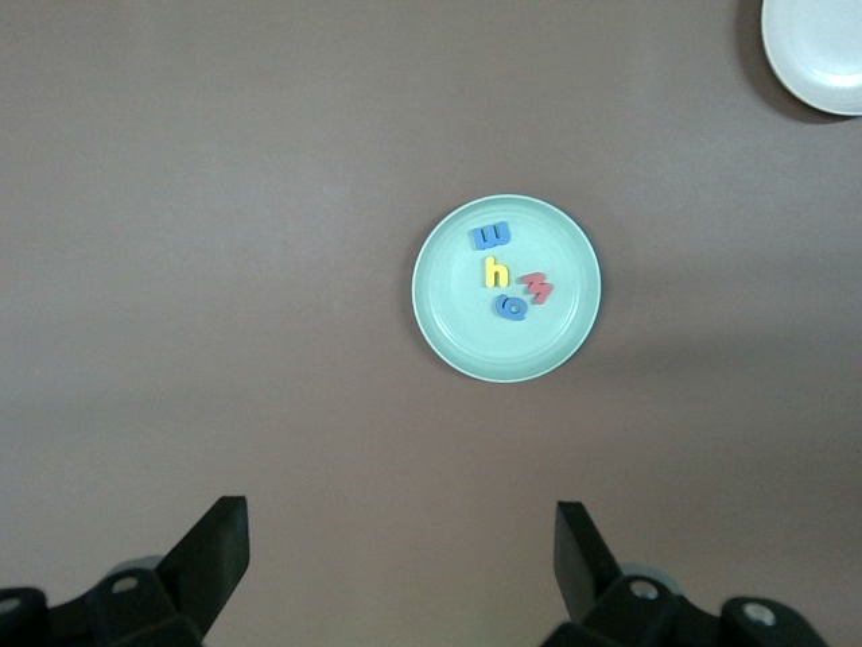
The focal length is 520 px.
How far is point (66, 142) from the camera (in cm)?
57.2
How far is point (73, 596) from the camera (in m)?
0.669
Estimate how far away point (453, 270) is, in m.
0.573
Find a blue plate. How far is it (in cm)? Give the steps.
Position in the image: (507, 279)
Endpoints: (412, 289), (600, 289)
Apparent size = 600 - 412 = 188 px
Actual size ≈ 19.9 cm
Depth = focal length * actual size / apparent size = 520 * 19.9 / 188 = 55.0 cm
